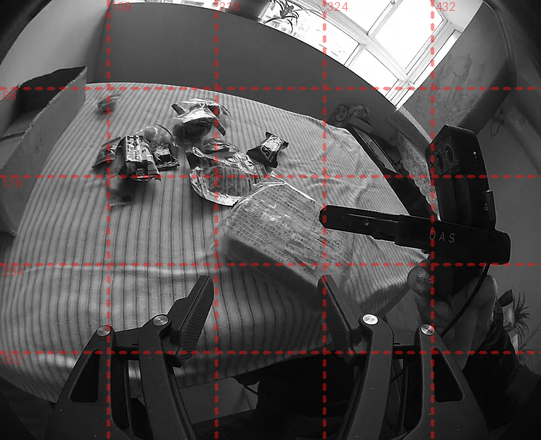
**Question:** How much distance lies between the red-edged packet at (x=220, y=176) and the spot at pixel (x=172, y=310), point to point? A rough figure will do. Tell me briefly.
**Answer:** approx 147mm

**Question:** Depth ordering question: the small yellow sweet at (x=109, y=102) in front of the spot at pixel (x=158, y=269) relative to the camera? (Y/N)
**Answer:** N.

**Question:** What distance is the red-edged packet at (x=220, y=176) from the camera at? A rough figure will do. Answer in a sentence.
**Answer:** I'd estimate 200mm.

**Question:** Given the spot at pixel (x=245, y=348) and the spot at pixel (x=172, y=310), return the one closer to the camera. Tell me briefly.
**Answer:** Should be the spot at pixel (x=172, y=310).

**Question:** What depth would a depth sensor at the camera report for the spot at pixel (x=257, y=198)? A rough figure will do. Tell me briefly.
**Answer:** Maybe 170mm.

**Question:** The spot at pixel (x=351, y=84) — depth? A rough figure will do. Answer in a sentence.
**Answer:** It's 776mm away.

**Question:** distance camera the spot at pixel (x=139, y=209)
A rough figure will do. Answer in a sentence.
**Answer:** I'd say 154mm.

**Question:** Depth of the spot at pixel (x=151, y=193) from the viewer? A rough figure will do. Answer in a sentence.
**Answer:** The spot at pixel (x=151, y=193) sits about 168mm away.

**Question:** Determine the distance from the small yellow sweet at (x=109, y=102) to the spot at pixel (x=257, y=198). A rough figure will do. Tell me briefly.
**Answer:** Around 256mm, point to point.

